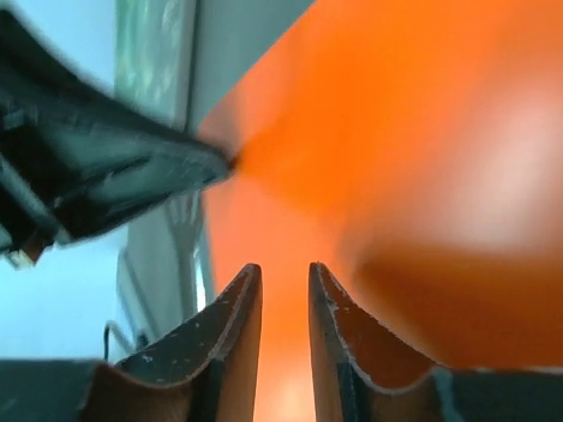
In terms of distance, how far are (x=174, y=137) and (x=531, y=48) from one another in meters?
0.155

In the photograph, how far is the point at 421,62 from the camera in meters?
0.112

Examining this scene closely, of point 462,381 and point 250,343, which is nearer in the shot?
point 462,381

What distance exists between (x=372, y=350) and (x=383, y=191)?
0.057 m

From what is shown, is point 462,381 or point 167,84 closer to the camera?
point 462,381

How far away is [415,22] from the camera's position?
11.3cm

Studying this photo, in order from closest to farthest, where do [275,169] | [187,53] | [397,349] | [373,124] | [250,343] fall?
[397,349], [250,343], [373,124], [275,169], [187,53]

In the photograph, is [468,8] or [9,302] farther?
[9,302]

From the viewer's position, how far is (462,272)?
4.11 inches

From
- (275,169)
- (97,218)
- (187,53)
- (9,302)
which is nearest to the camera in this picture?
(275,169)

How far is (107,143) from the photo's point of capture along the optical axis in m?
0.202

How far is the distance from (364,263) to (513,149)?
5.8 cm

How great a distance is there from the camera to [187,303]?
1.711 ft

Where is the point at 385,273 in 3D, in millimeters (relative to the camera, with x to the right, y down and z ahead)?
(29, 17, 128)

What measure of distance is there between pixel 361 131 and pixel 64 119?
125 mm

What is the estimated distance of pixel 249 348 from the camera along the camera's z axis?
0.343 feet

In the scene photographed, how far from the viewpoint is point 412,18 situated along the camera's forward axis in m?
0.114

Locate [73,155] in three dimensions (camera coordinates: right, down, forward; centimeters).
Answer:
(-8.9, -2.4, 20.5)

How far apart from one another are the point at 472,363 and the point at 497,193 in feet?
0.129

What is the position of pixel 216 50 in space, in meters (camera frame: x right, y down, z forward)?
(-0.055, -0.136, 0.400)

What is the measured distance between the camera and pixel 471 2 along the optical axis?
0.324 feet

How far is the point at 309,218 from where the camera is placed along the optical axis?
0.163m

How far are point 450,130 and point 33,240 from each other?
0.183 metres
